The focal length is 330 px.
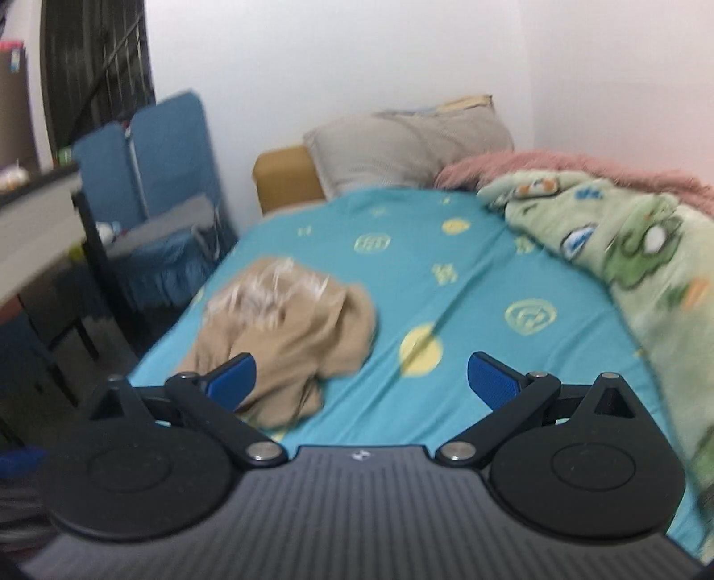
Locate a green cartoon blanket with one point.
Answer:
[634, 259]

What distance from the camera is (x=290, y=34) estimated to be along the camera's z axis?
0.99 meters

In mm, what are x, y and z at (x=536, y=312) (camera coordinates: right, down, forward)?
(184, 35, 317)

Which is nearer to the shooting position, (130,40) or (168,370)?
(168,370)

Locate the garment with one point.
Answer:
[290, 339]

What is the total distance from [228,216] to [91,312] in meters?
0.80

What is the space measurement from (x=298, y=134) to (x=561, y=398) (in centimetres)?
130.5

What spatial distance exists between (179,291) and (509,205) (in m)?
1.06

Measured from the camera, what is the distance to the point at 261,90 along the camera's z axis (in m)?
1.11

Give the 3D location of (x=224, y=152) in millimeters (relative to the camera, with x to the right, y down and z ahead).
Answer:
(-588, -541, 1257)

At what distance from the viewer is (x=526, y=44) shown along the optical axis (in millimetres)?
916

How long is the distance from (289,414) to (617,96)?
1.06 meters

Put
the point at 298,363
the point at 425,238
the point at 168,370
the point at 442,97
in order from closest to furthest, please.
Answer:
the point at 298,363, the point at 168,370, the point at 425,238, the point at 442,97

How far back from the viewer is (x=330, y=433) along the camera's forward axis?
25.3 centimetres

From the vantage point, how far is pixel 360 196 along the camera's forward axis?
79.1cm

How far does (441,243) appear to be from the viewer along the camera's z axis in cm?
49.8

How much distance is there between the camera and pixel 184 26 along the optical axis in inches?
37.53

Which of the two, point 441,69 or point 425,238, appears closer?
point 425,238

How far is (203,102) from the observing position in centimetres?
114.5
